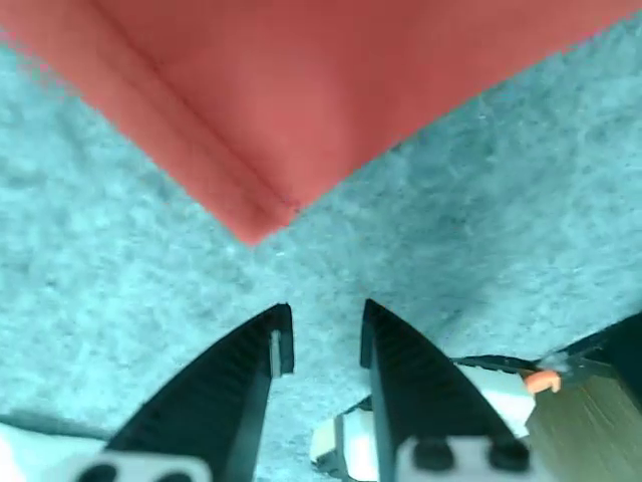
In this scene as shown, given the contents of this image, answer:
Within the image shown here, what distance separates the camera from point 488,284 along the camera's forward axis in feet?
0.68

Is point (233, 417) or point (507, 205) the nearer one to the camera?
point (233, 417)

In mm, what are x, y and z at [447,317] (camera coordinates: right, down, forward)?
(66, 39, 222)

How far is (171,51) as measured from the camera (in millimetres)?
115

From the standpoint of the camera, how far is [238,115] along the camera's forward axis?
0.13 m

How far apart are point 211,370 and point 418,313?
0.441 ft

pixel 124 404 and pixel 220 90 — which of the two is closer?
pixel 220 90

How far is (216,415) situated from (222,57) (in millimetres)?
85

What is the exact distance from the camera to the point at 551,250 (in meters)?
0.19

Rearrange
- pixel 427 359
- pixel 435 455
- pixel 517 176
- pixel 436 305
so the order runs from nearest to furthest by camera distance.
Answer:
pixel 435 455 → pixel 427 359 → pixel 517 176 → pixel 436 305

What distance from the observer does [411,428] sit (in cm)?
8.5

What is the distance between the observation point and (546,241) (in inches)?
7.31

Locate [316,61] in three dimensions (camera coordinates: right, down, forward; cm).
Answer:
(0.1, -4.6, 12.0)

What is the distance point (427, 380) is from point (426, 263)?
9.4 cm

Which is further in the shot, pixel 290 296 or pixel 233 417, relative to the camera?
pixel 290 296

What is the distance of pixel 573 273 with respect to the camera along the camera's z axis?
20.7 centimetres

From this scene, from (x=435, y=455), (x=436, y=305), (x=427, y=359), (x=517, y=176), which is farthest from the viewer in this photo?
(x=436, y=305)

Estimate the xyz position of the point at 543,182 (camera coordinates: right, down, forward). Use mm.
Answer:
(80, -19, 159)

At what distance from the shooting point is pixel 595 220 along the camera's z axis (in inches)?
7.05

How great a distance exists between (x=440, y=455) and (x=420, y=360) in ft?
0.10

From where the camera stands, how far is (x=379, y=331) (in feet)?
0.39
